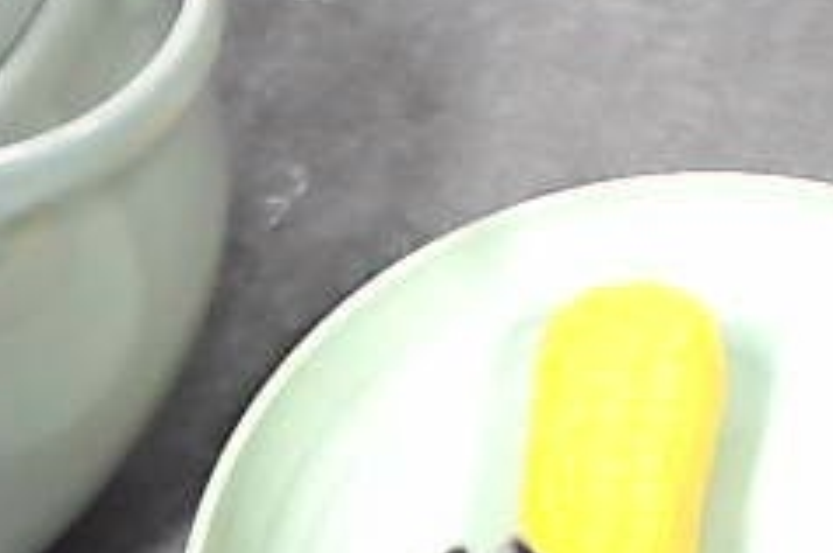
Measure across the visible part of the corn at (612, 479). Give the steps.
Physical size ≈ 3.6 cm
Edges: (525, 467), (705, 493)
Size in pixels = sqrt((705 - 525)^2 + (493 - 467)^2) = 182 px
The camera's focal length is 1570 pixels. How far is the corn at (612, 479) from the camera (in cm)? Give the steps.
Depth = focal length * physical size / size in pixels = 1570 * 3.6 / 182 = 31.1 cm
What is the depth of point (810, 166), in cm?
39.8
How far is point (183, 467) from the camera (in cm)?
36.7
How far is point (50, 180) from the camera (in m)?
0.265
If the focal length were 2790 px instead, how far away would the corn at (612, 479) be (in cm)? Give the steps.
Depth = focal length * physical size / size in pixels = 2790 * 3.6 / 182 = 55.2 cm
